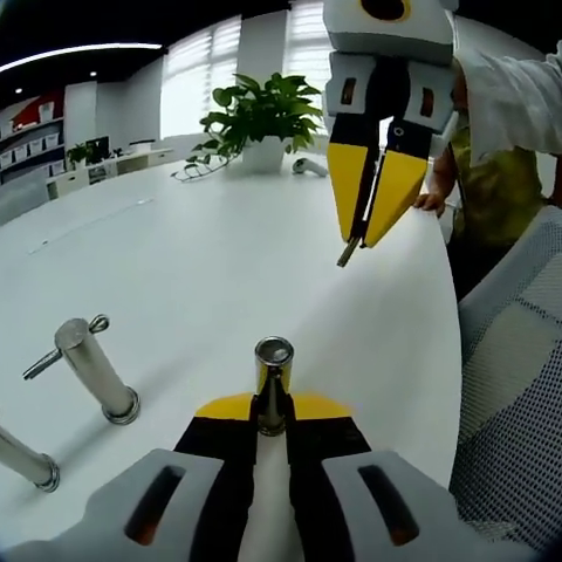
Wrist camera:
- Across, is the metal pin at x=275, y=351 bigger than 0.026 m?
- no
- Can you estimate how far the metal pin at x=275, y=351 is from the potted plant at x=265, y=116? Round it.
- About 0.74 m apart.
